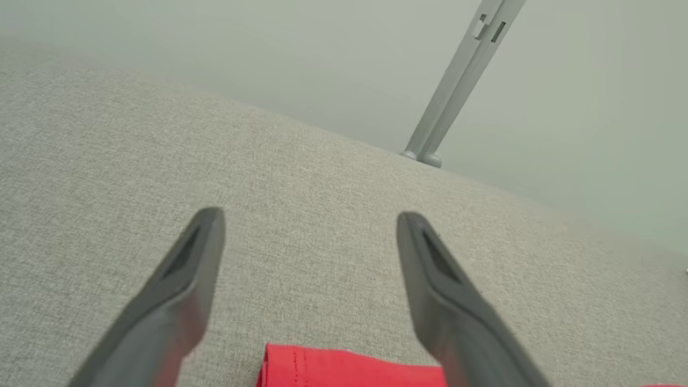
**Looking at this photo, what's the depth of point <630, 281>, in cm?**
42.6 centimeters

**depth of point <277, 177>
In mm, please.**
337 millimeters

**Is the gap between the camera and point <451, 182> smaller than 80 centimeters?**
Yes

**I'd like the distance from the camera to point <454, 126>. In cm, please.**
80.9 centimeters

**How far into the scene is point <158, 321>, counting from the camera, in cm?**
6.9 centimeters

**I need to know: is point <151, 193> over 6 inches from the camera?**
Yes

